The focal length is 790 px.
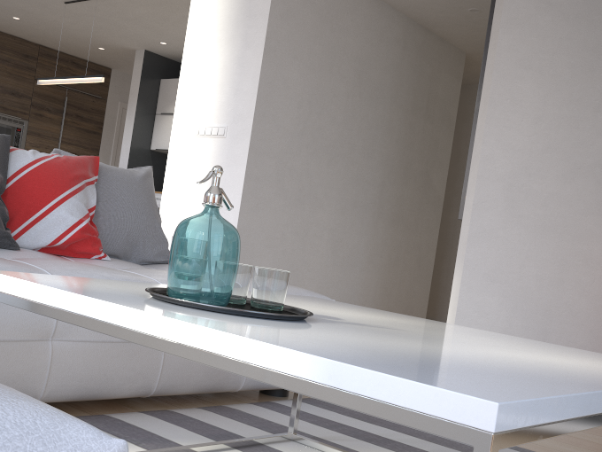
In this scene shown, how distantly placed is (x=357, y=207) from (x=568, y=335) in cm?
187

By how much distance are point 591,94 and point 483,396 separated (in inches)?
166

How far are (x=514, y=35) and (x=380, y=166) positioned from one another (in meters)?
1.70

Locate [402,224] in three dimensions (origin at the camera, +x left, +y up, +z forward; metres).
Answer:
(-0.82, 0.01, 6.44)

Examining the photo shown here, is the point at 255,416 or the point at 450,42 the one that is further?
the point at 450,42

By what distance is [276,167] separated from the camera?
516 cm

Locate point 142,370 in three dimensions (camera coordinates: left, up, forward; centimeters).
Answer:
(48, -44, 236)

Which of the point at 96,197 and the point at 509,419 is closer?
the point at 509,419

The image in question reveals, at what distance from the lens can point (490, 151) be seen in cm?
464

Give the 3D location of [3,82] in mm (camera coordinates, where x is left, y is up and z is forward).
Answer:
(3344, 1606, 8712)

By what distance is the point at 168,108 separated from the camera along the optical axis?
8.61m

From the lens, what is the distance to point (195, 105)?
17.4ft

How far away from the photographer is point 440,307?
799cm

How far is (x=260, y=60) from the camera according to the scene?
4.96 meters

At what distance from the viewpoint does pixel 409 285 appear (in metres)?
6.63

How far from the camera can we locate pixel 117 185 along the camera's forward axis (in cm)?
315

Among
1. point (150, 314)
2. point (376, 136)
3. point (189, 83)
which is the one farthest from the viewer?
point (376, 136)

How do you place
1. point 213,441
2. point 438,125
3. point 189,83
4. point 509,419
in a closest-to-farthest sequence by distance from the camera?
point 509,419 → point 213,441 → point 189,83 → point 438,125

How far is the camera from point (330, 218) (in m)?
5.68

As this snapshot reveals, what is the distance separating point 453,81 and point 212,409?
4925 mm

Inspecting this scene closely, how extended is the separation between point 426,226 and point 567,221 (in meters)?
2.12

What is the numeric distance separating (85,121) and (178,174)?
4.76 meters

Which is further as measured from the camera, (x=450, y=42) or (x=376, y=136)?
(x=450, y=42)
